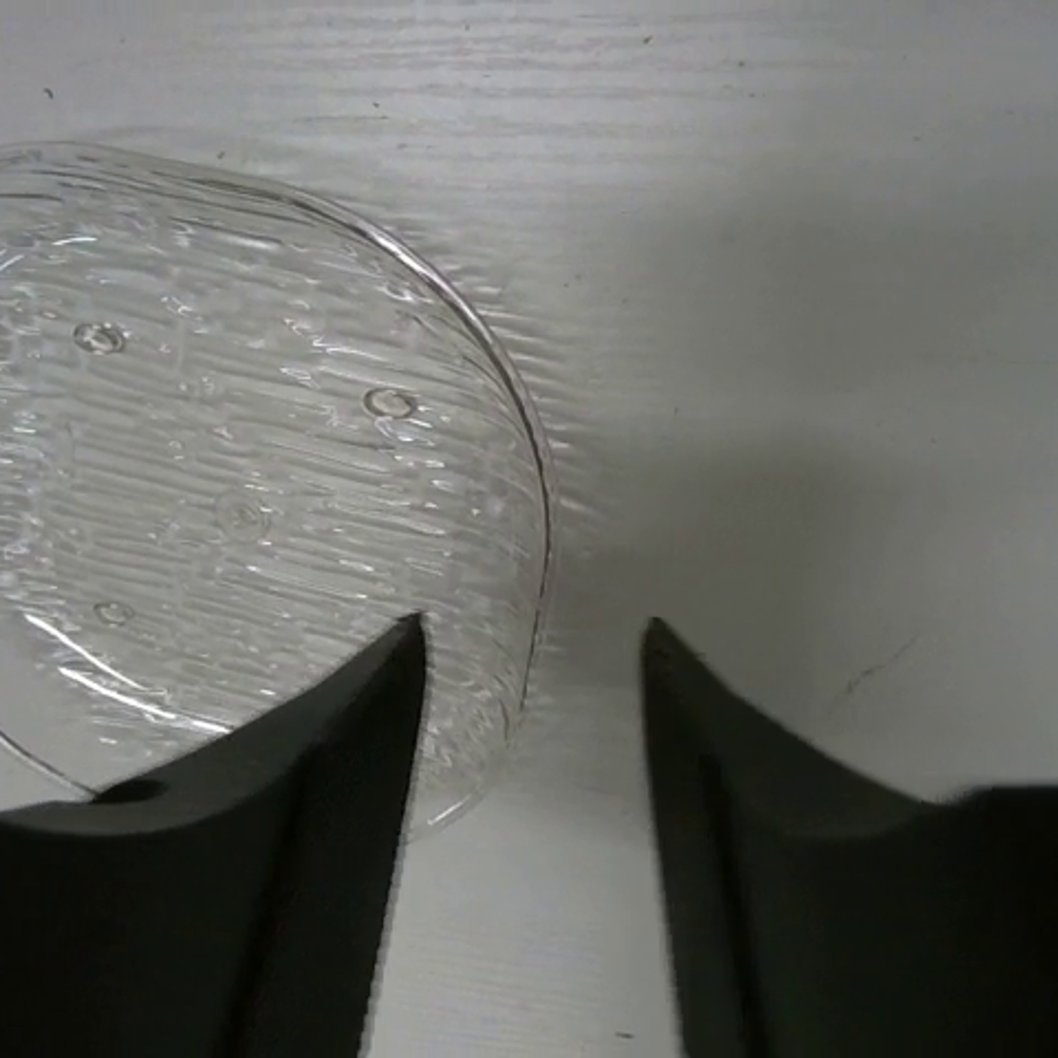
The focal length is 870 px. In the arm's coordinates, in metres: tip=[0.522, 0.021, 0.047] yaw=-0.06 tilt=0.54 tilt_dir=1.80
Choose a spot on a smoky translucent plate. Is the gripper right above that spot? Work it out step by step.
Smoky translucent plate: pixel (195, 435)
Spot straight below the gripper: (564, 567)
Offset right in the image ≈ -0.079 m
Offset up in the image ≈ 0.025 m
Image right, in the arm's axes = (cos(yaw), sin(yaw)) = (cos(-0.06), sin(-0.06)) = (0.998, -0.060)
Image up, in the arm's axes = (-sin(yaw), cos(yaw)) = (0.060, 0.998)
Move = offset right * image right + offset up * image up = -0.079 * (0.998, -0.060) + 0.025 * (0.060, 0.998) = (-0.077, 0.030) m
New position = tip + move = (0.522, 0.021) + (-0.077, 0.030) = (0.445, 0.051) m
Length of the move = sqrt((-0.077)^2 + 0.030^2) = 0.083 m
Lined up (within 0.02 m)? 0.083 >= 0.02, so no
